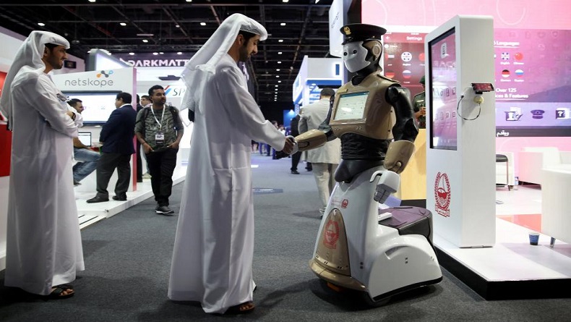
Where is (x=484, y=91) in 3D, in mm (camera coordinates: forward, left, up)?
(3133, -1495, 521)

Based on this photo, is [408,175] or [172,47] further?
[172,47]

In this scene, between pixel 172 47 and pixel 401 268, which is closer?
pixel 401 268

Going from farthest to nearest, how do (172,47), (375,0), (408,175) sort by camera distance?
(172,47), (375,0), (408,175)

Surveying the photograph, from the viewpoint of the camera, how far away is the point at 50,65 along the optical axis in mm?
2768

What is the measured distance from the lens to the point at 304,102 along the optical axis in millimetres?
14227

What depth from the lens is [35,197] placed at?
2537mm

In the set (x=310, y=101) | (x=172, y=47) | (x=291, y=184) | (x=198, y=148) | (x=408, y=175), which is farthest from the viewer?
(x=172, y=47)

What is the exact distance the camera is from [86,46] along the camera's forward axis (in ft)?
56.4

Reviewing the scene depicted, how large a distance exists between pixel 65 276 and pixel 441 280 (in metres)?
2.41

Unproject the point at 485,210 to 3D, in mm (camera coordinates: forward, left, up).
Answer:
(3227, -1545, -380)

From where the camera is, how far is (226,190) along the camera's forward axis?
7.33 ft

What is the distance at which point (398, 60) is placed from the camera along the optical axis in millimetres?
6594

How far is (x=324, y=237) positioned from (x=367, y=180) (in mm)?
479

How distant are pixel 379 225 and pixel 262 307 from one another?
0.85 metres

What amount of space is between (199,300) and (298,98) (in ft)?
51.8

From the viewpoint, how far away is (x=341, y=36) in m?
5.97

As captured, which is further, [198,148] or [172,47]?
[172,47]

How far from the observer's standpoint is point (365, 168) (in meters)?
2.54

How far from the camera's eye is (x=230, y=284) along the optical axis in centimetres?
226

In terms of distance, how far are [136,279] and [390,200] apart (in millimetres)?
3813

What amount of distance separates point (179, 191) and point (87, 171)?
7.71ft

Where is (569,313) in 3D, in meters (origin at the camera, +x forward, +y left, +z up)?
(2.33, -1.59, -0.85)
